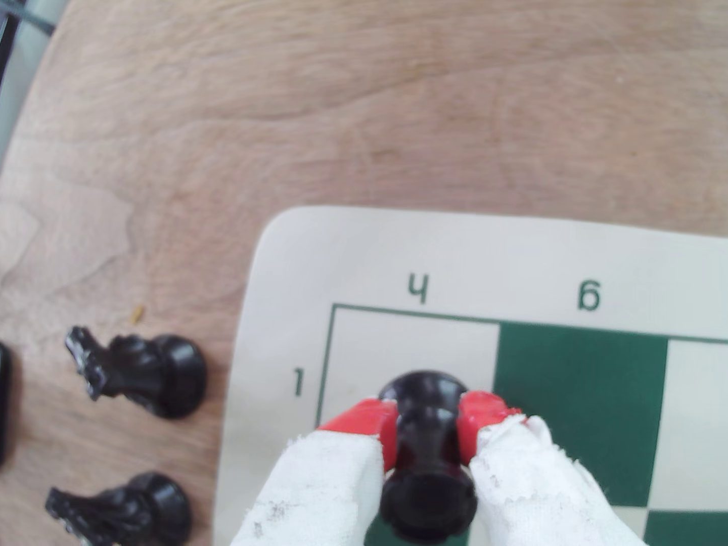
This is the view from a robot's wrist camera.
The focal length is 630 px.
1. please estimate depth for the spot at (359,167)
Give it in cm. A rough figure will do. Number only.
15
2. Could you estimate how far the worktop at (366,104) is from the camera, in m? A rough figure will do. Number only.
0.15
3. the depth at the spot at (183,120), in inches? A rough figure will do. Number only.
7
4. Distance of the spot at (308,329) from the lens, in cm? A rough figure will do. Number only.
14
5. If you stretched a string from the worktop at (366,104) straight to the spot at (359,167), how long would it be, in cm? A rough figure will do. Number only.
2
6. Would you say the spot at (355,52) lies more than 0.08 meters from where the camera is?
yes
